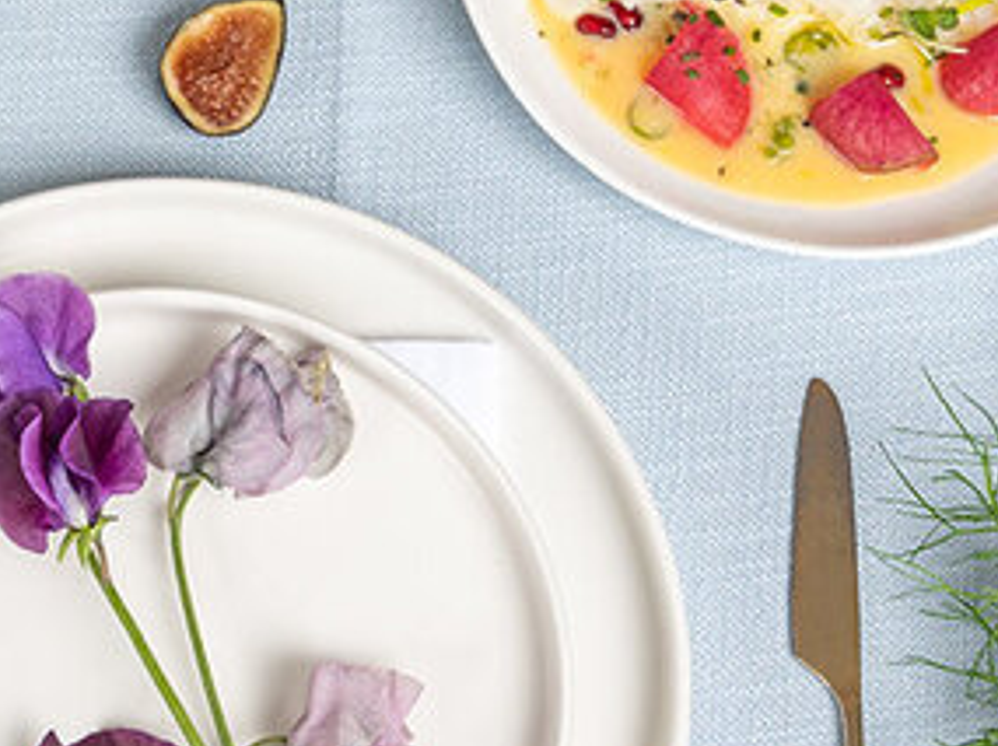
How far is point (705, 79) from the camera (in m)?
1.21
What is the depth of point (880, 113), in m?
1.20
